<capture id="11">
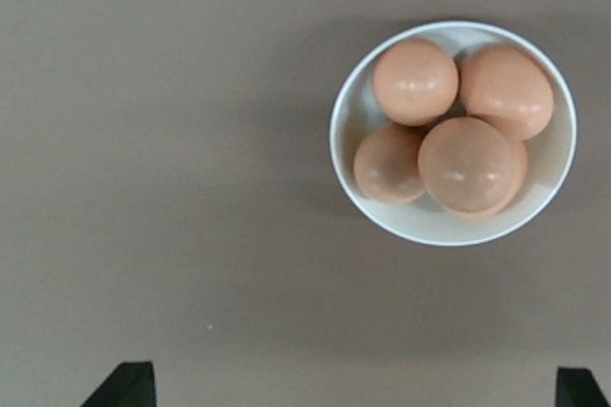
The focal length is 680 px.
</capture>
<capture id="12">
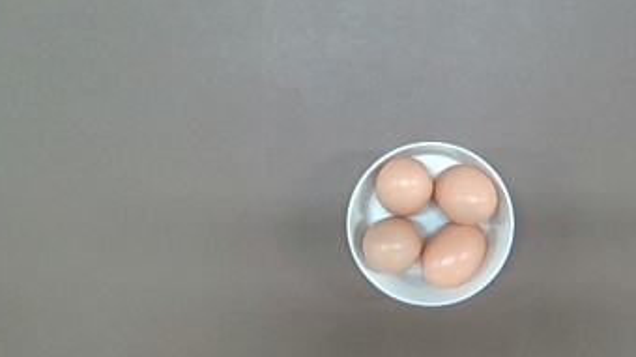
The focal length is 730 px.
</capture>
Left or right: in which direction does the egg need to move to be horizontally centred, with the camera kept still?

Left.

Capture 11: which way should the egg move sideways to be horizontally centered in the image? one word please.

Left.

